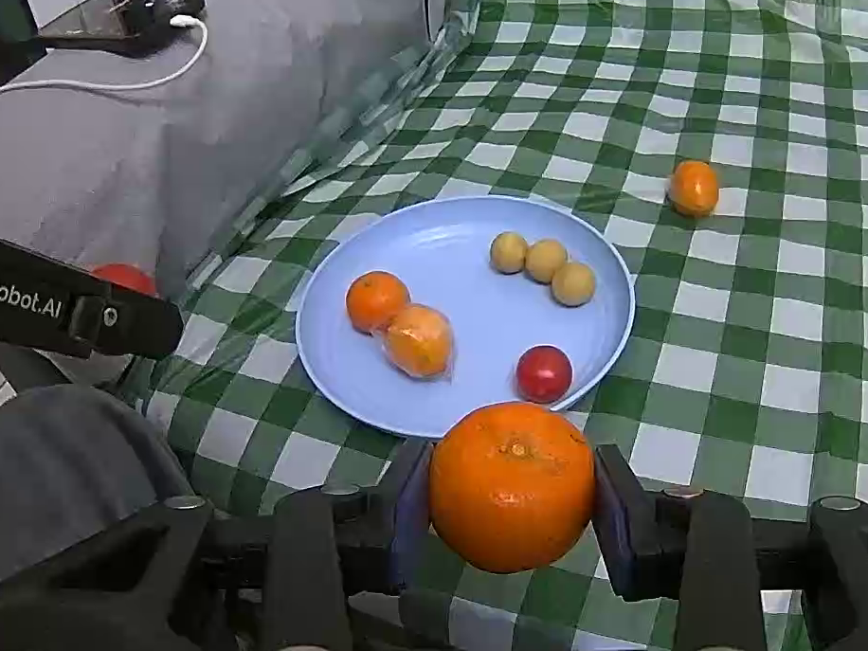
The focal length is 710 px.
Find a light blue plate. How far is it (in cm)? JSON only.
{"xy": [432, 245], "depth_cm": 47.9}
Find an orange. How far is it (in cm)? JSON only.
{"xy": [511, 477], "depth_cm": 12.5}
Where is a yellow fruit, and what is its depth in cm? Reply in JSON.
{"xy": [543, 259], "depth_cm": 44.1}
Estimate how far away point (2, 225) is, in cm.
33.3
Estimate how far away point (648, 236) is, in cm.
48.5
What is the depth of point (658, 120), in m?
0.582
